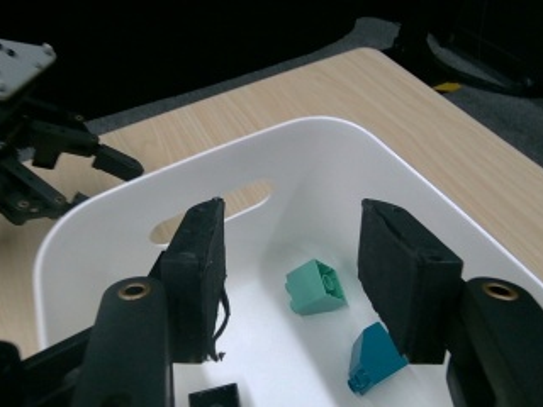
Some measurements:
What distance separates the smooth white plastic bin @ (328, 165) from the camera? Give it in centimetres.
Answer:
23.6 centimetres.
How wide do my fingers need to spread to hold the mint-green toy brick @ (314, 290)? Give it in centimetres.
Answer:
3.9 centimetres.
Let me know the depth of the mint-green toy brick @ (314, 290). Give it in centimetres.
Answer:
27.1 centimetres.
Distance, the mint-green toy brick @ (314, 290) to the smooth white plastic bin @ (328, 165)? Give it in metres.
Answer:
0.095 metres.
